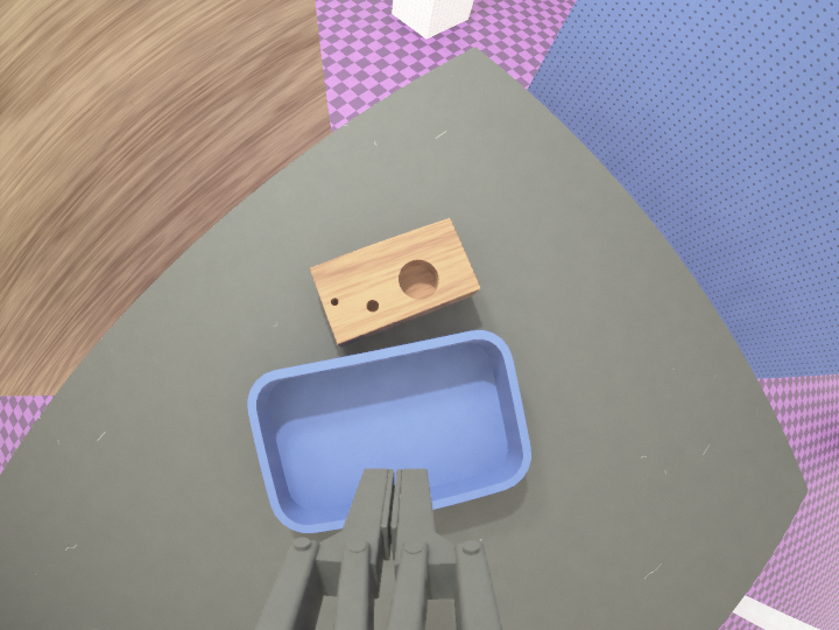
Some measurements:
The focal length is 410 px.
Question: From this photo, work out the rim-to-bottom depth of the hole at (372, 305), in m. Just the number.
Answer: 0.010

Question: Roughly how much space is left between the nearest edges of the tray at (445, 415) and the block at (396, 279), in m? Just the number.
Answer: 0.009

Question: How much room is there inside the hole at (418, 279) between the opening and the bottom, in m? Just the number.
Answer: 0.015

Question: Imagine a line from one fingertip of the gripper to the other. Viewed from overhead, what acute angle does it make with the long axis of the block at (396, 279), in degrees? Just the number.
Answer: 21

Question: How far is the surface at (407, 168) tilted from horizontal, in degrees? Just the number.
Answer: 0

